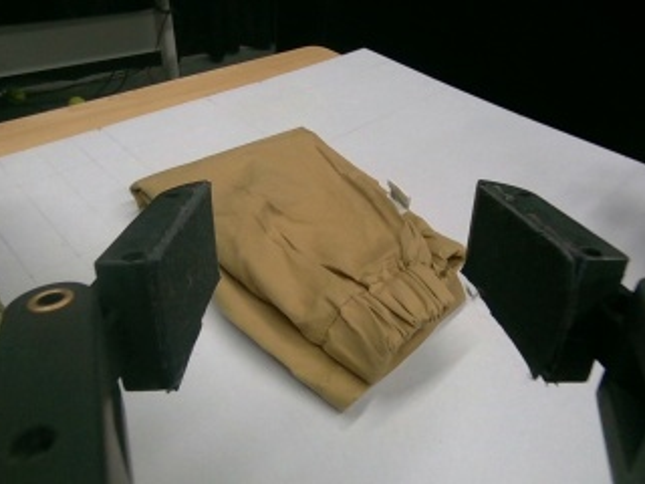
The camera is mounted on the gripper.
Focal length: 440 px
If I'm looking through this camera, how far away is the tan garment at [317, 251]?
It's about 28.6 centimeters away.
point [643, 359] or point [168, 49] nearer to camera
Point [643, 359] is closest.
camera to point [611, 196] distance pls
Close to 42.3 centimeters.
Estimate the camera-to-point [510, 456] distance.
22.0 centimeters, roughly.
